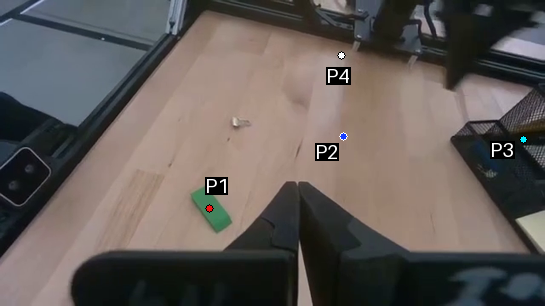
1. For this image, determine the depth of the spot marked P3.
Estimated at 35.4cm.
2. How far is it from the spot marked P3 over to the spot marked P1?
I get 40.2cm.
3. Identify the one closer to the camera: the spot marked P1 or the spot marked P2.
Closer: the spot marked P1
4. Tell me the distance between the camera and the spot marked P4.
That's 49.2cm.
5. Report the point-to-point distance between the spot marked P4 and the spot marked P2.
That's roughly 19.6cm.
